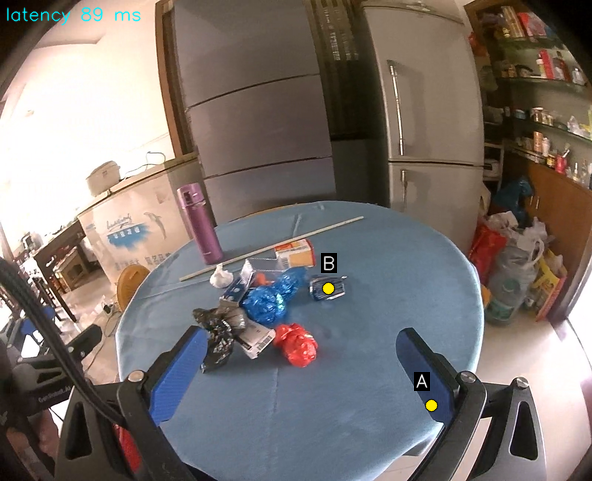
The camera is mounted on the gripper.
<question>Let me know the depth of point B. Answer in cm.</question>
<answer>around 41.3cm</answer>
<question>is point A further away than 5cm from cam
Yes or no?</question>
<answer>yes</answer>
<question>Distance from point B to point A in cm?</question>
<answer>around 34.7cm</answer>
